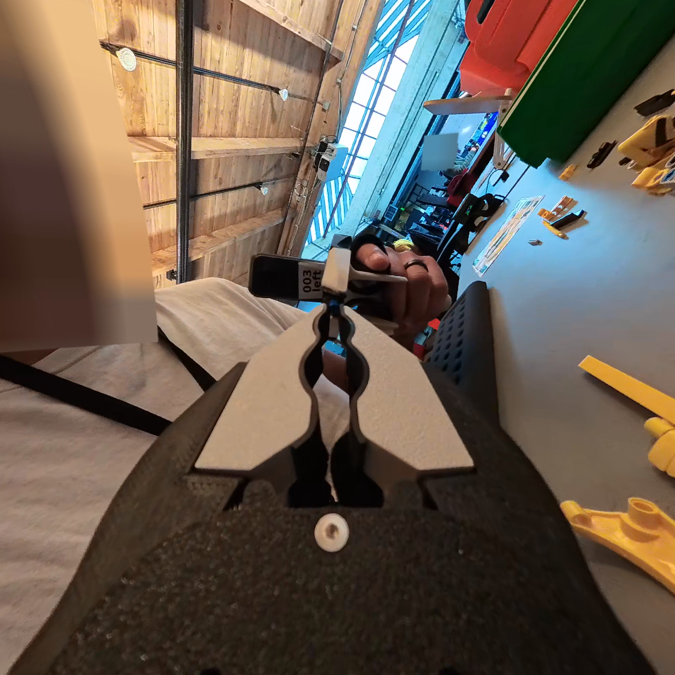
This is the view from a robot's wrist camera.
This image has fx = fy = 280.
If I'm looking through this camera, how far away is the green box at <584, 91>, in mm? Approximately 354mm
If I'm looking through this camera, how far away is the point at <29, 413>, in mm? Approximately 207mm
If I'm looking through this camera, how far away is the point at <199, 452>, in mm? Approximately 67mm
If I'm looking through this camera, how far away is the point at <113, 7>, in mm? Approximately 1950mm
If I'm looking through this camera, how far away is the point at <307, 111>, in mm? Approximately 4494mm
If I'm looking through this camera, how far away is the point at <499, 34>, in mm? Approximately 736mm
